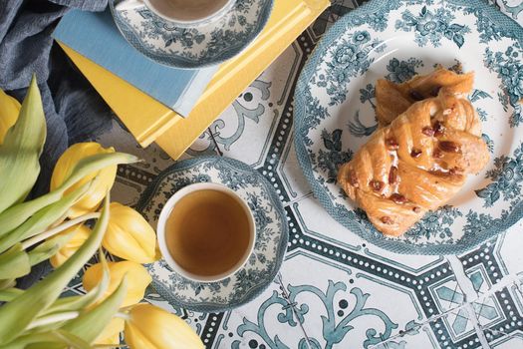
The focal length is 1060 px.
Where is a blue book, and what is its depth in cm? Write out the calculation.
Pixel: (130, 60)
Edges: (61, 20), (198, 98)
Apparent size = √((198 − 61)² + (98 − 20)²) = 158 px
Real size ≈ 13.5 cm
Distance from the camera = focal length × real size / apparent size = 1060 × 13.5 / 158 = 90.6 cm
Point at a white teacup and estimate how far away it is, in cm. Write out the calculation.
Pixel: (168, 216)
Edges: (158, 217), (253, 246)
Apparent size = √((253 − 158)² + (246 − 217)²) = 99 px
Real size ≈ 8.9 cm
Distance from the camera = focal length × real size / apparent size = 1060 × 8.9 / 99 = 95.3 cm
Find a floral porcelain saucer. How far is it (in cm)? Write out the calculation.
Pixel: (263, 242)
Edges: (215, 157), (225, 308)
Apparent size = √((225 − 215)² + (308 − 157)²) = 151 px
Real size ≈ 13.9 cm
Distance from the camera = focal length × real size / apparent size = 1060 × 13.9 / 151 = 97.6 cm
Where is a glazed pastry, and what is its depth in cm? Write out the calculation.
Pixel: (415, 162)
Edges: (362, 207), (475, 112)
Apparent size = √((475 − 362)² + (207 − 112)²) = 148 px
Real size ≈ 13.0 cm
Distance from the camera = focal length × real size / apparent size = 1060 × 13.0 / 148 = 93.1 cm
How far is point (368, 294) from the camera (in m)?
1.00
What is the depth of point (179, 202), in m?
0.96
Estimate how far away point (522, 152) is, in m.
0.97
